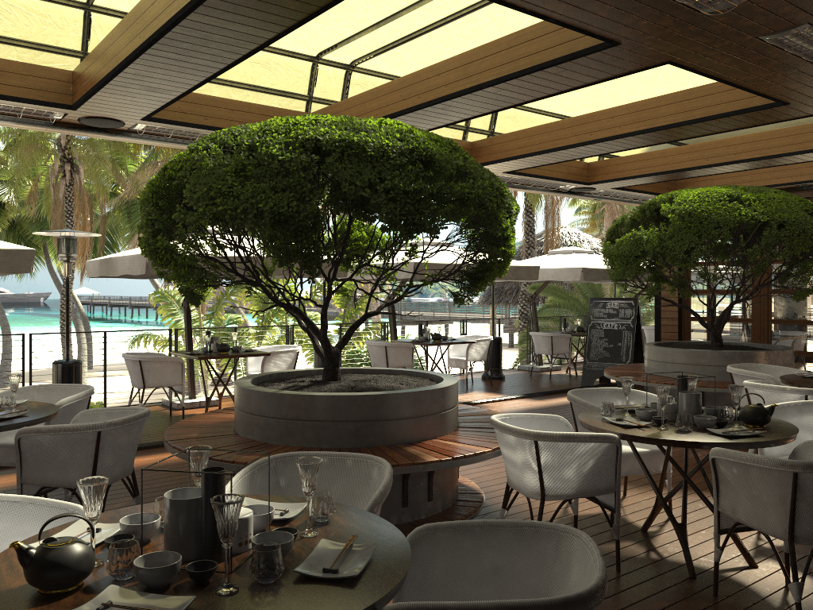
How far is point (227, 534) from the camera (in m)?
1.699
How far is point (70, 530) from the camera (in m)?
2.046
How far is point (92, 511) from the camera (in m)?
1.867
